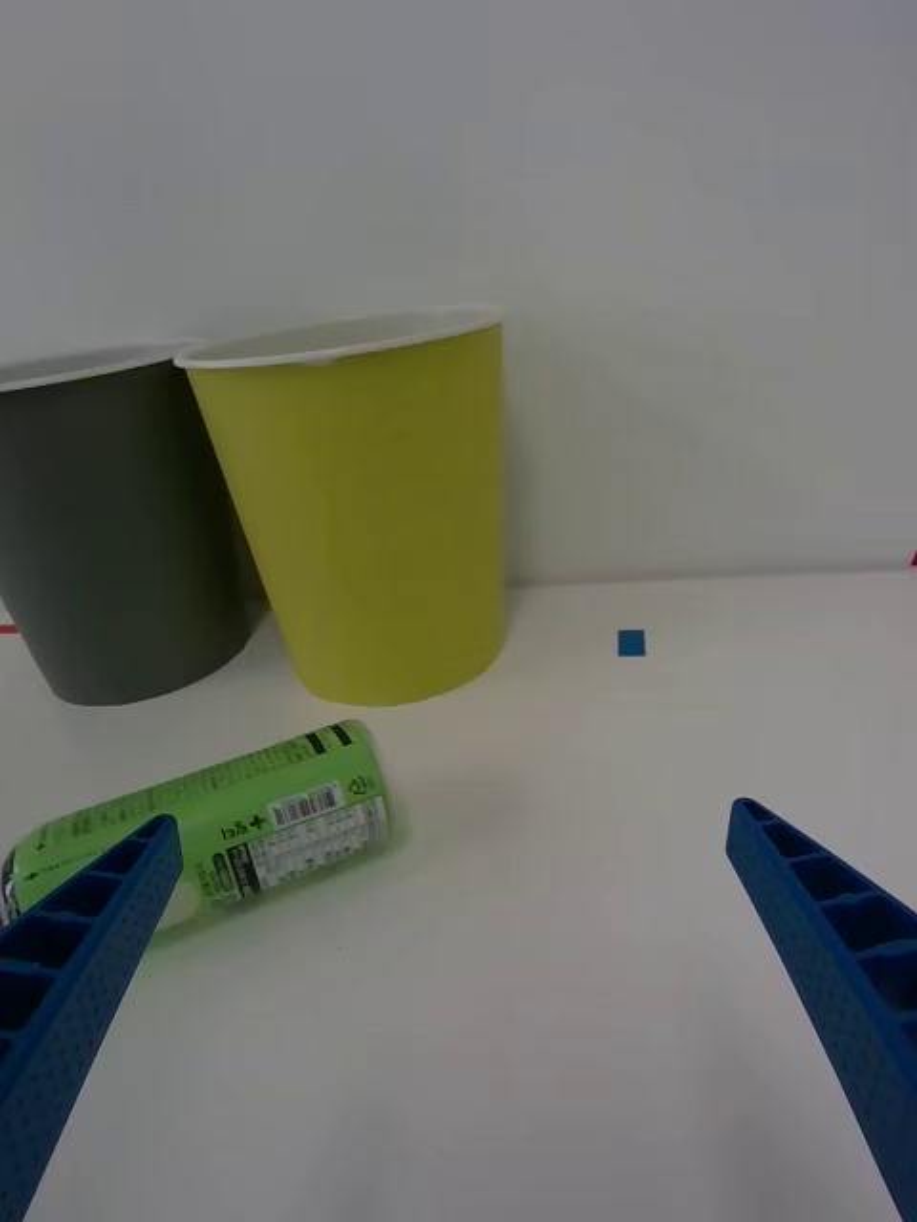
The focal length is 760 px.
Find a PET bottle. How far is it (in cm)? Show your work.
Position in the image: (230, 835)
Endpoints: (170, 780), (214, 909)
Apparent size = sqrt((214 - 170)^2 + (909 - 780)^2) = 136 px
Real size: about 6.1 cm
Depth = focal length * real size / apparent size = 760 * 6.1 / 136 = 34.1 cm
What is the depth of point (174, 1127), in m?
0.265
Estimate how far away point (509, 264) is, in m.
0.525
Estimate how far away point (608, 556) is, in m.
0.616
